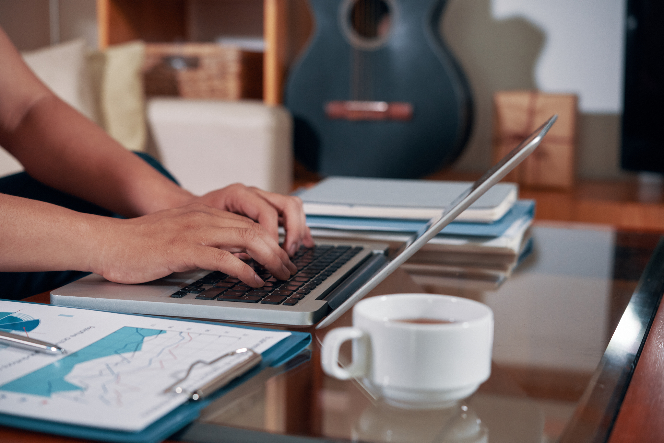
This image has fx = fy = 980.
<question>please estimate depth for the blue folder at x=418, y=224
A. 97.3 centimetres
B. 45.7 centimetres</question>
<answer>A. 97.3 centimetres</answer>
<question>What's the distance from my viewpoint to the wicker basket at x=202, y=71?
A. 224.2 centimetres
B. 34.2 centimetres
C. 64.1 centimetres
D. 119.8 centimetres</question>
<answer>A. 224.2 centimetres</answer>
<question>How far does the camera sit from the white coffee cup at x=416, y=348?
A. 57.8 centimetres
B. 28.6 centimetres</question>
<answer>A. 57.8 centimetres</answer>
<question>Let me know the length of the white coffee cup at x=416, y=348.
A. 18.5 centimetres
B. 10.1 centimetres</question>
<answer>B. 10.1 centimetres</answer>
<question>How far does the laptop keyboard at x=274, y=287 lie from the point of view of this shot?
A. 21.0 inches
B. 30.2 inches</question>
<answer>B. 30.2 inches</answer>
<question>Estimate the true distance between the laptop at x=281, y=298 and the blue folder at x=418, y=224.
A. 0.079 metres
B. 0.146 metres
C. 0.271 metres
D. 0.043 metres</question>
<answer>C. 0.271 metres</answer>
